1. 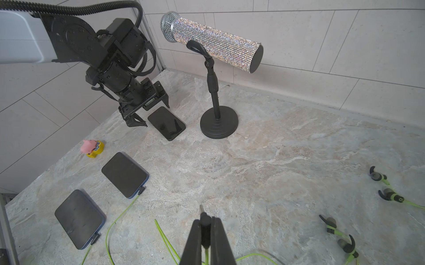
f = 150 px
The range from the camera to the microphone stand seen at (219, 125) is 43.2 cm.
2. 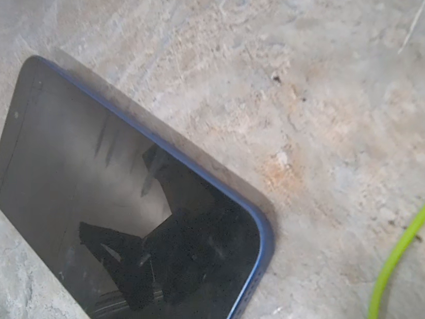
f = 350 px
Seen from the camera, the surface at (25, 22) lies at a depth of 21.0 cm.
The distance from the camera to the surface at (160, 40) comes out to 14.6 cm.
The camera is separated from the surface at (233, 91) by 12.2 cm.
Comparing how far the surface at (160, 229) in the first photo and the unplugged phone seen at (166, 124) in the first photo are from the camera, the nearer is the surface at (160, 229) in the first photo.
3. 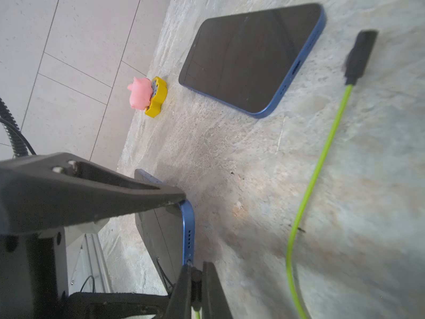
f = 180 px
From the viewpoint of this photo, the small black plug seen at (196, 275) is 8.0 cm away.
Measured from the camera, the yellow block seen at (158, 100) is 26.9 cm away.
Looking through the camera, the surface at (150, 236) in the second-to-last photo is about 12.6 cm away.
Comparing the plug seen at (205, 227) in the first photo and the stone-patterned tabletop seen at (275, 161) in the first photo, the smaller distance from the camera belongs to the plug.
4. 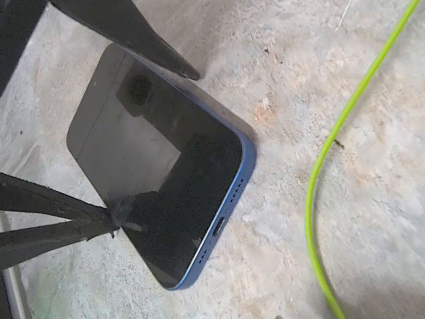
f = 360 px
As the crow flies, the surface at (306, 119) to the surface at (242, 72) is 4.6 cm.
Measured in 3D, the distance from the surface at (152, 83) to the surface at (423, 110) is 14.2 cm.
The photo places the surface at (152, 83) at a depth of 20.4 cm.
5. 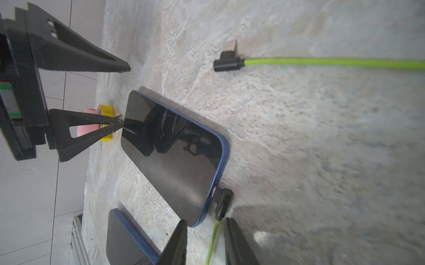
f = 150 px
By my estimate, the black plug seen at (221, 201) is 9.7 cm from the camera.
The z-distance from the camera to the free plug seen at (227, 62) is 9.6 cm.
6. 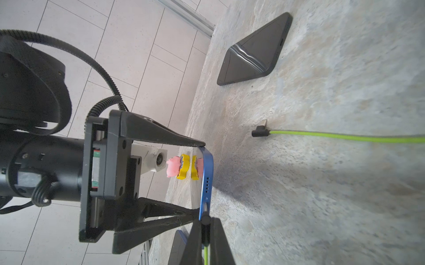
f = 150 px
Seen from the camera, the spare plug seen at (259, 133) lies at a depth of 16.1 cm.
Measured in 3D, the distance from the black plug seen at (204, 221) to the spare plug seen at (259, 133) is 10.7 cm.
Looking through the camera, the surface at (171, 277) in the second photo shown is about 11.8 cm away.
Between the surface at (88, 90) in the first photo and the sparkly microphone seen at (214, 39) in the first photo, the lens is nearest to the sparkly microphone seen at (214, 39) in the first photo.
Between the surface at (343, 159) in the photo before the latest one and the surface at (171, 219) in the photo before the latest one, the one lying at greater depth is the surface at (171, 219) in the photo before the latest one.
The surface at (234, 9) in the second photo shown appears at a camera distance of 12.7 cm.
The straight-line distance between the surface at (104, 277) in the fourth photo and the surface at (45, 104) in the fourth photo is 17.3 cm.
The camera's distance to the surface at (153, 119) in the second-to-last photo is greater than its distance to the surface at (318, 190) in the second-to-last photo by 8.3 cm.
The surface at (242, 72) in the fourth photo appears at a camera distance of 17.0 cm.
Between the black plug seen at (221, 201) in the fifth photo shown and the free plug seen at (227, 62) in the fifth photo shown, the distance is 8.4 cm.
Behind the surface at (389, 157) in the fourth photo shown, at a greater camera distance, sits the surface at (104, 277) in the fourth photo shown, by 10.5 cm.
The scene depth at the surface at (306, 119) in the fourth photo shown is 13.7 cm.
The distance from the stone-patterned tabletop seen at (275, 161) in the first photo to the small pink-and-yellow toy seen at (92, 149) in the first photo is 54.8 cm.
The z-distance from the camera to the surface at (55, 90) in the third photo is 33.4 cm.
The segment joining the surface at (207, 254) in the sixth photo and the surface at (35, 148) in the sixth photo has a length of 18.9 cm.
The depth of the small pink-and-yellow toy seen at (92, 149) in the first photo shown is 47.9 cm.
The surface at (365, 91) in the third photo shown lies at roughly 9.7 cm from the camera.
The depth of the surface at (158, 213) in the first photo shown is 34.1 cm.
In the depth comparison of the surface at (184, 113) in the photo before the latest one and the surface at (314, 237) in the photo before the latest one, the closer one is the surface at (314, 237) in the photo before the latest one.
